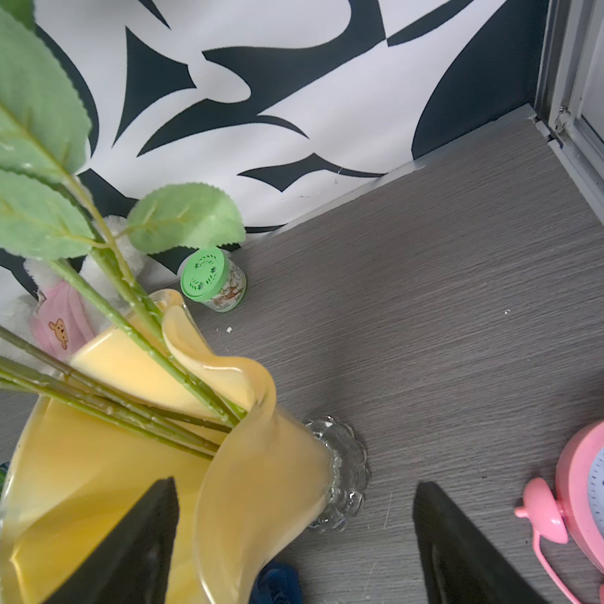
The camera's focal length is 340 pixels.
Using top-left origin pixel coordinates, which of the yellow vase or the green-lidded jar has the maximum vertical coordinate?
the yellow vase

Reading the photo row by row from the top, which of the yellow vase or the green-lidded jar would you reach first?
the green-lidded jar

